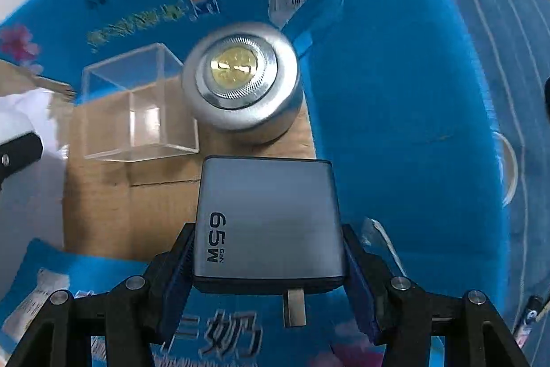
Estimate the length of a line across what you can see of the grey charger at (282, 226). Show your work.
True span: about 4.8 cm
Opposite edges: (195, 225), (340, 228)
Span in the image = sqrt((340 - 195)^2 + (228 - 225)^2) = 145 px
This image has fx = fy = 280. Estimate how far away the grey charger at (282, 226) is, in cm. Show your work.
Distance = focal length * true span / span in the image = 280 * 4.8 / 145 = 9.3 cm
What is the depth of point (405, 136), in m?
0.12
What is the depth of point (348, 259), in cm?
8.9
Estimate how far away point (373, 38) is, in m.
0.13
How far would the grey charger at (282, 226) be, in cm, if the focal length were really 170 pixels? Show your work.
Distance = focal length * true span / span in the image = 170 * 4.8 / 145 = 5.6 cm
